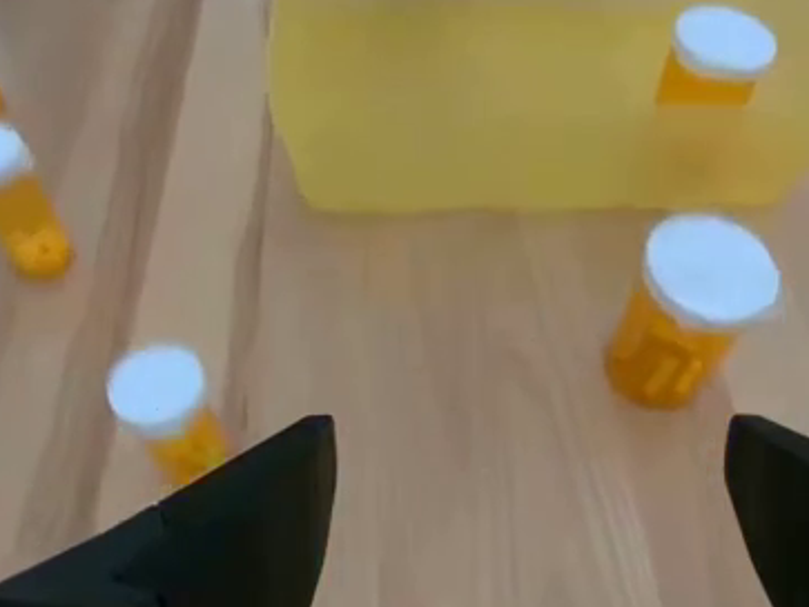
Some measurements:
**To centre the white cap near (712,271) by extending the frame, which side should I extend, left or right?**
Right

**After a vertical flip of this frame, where would the white cap near (712,271) appear: right or left?**
Right

